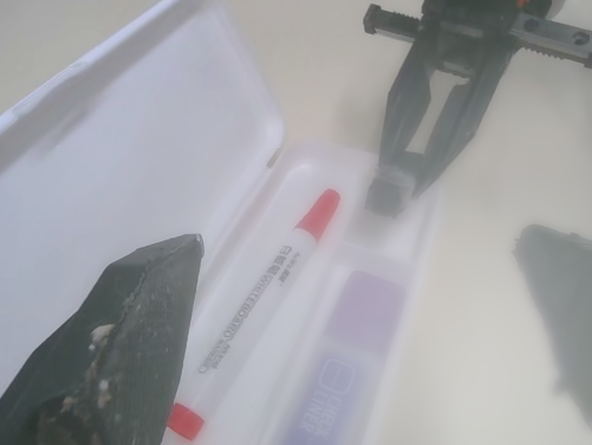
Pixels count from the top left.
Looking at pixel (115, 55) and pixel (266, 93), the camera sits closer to pixel (115, 55).
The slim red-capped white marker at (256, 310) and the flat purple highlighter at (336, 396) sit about 5.2 centimetres from each other.
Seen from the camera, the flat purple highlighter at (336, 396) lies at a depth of 17.6 centimetres.
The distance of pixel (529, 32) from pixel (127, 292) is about 18.3 centimetres.
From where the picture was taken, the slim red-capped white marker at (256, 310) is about 20.8 centimetres away.
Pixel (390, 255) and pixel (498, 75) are 9.4 centimetres apart.
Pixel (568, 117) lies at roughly 28.4 centimetres from the camera.
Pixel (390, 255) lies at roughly 22.5 centimetres from the camera.
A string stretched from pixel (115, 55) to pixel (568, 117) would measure 26.3 centimetres.
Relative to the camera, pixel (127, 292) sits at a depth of 7.3 centimetres.
